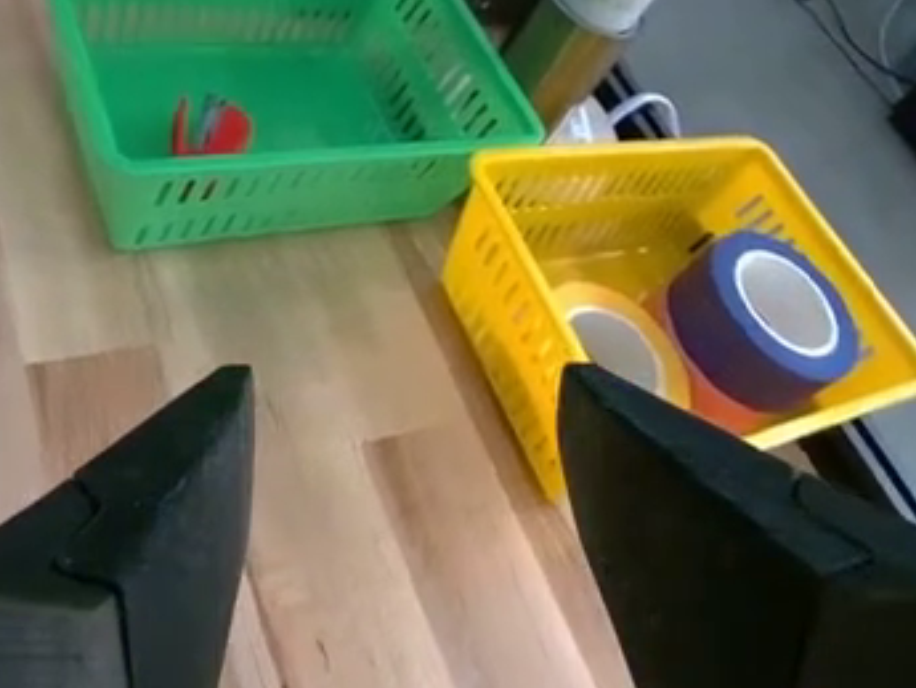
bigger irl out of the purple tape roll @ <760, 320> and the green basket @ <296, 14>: the green basket
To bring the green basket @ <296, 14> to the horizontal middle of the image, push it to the right.
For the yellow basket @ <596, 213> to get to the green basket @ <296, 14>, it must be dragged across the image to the left.
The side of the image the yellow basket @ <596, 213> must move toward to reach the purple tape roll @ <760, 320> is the right.
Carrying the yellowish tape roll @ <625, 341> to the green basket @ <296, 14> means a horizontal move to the left in the frame.
